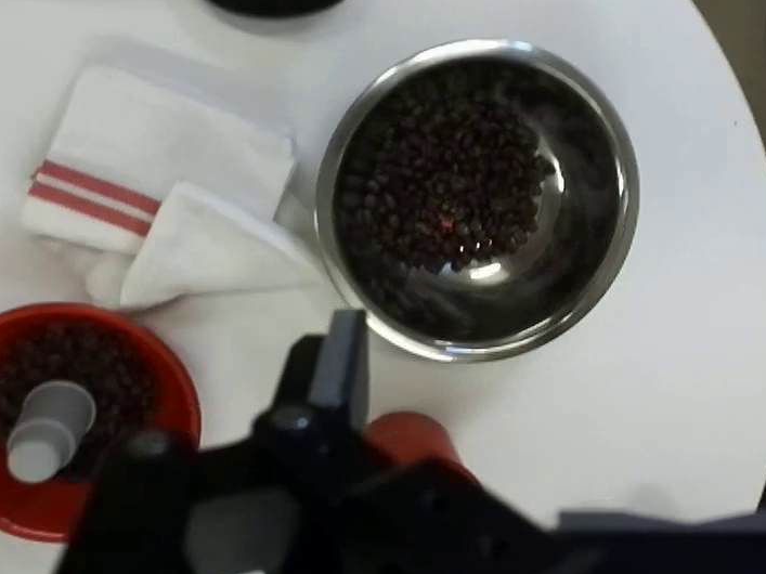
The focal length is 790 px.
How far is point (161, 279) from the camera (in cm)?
48.0
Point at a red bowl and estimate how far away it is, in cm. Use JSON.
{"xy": [29, 510], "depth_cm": 52.0}
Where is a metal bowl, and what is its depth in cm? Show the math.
Pixel: (497, 307)
Opposite edges: (476, 40), (476, 361)
Apparent size = 361 − 40 = 321 px
True size ≈ 19.6 cm
Depth = focal length × true size / apparent size = 790 × 19.6 / 321 = 48.2 cm
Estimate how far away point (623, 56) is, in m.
0.54
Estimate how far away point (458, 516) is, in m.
0.09
